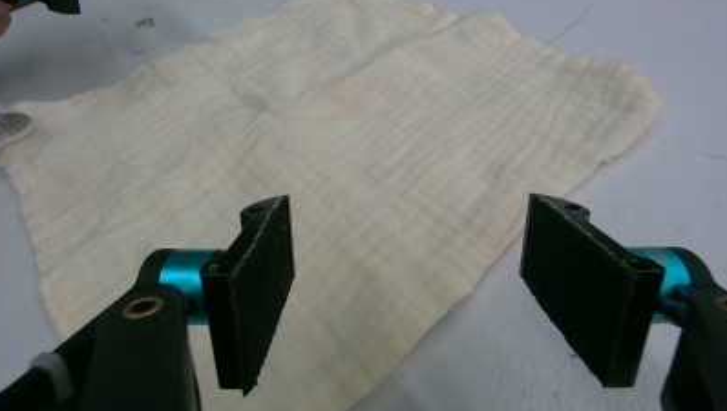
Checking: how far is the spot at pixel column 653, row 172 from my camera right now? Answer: ~6.9 in
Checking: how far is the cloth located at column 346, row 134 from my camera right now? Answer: ~8.6 in
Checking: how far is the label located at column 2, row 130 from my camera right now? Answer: ~10.5 in
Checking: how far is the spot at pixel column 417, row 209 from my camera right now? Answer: ~7.1 in
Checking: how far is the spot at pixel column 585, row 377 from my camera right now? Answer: ~5.0 in
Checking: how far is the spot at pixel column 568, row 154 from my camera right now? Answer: ~7.4 in
